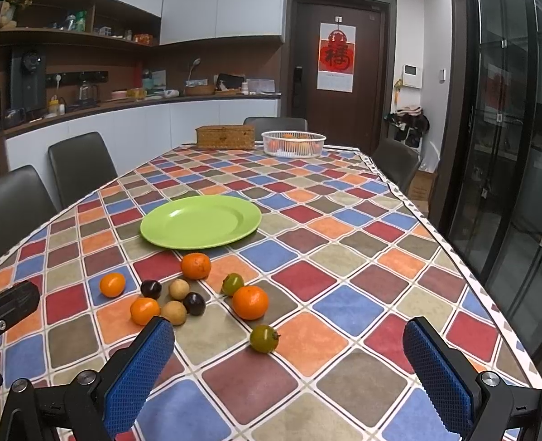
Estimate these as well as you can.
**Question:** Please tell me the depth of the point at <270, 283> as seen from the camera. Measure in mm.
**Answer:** Its depth is about 355 mm.

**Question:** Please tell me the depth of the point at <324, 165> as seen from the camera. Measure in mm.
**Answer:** Its depth is about 932 mm.

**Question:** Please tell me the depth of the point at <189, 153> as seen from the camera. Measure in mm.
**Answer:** Its depth is about 1120 mm.

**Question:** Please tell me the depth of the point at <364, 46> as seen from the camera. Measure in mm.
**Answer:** Its depth is about 2130 mm.

